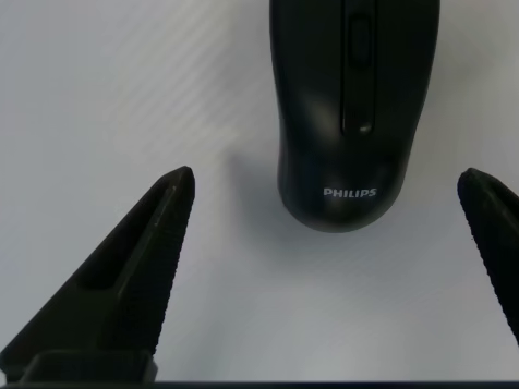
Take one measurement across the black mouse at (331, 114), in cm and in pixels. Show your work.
Physical span ≈ 5.1 cm
Opposite edges: (279, 114), (419, 114)
Span in pixels = 419 - 279 = 140 px
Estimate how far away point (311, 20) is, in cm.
11.4
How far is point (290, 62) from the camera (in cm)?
11.9
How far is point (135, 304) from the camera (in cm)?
7.8
